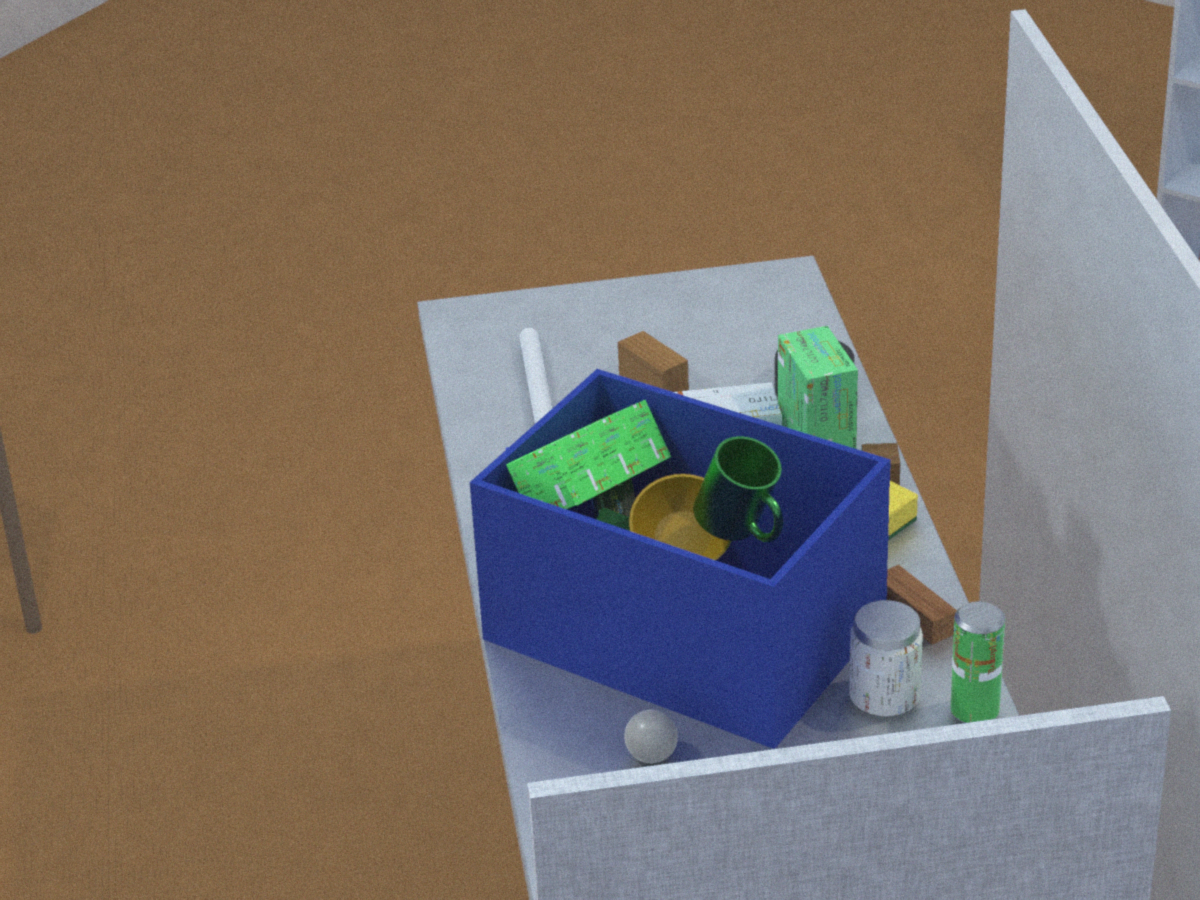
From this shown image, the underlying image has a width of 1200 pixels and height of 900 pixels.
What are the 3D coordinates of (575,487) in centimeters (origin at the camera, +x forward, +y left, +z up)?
(281.8, 2.7, -4.1)

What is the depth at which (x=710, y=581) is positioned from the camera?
269.5 cm

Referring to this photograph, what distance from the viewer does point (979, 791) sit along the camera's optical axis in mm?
2330

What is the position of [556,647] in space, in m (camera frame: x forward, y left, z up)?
(2.884, 0.048, -0.220)

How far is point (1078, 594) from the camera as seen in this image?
348.7 centimetres

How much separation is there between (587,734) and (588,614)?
130 millimetres

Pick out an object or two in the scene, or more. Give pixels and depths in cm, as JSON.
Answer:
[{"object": "block", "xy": [922, 604], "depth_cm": 291.3}, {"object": "box", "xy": [817, 386], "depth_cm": 307.3}]

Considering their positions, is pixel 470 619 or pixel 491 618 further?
pixel 470 619

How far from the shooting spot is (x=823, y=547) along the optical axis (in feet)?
8.960

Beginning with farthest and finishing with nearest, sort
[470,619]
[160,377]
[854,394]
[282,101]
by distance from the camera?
[282,101]
[160,377]
[470,619]
[854,394]

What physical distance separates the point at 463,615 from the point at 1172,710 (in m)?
1.598

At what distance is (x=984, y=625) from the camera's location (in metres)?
2.718

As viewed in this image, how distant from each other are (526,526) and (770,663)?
0.311m

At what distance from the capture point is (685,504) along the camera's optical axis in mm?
2900

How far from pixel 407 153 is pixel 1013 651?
7.982ft

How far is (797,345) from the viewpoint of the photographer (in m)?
3.125

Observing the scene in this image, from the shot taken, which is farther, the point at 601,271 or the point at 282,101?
the point at 282,101

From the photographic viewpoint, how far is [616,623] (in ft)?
9.214
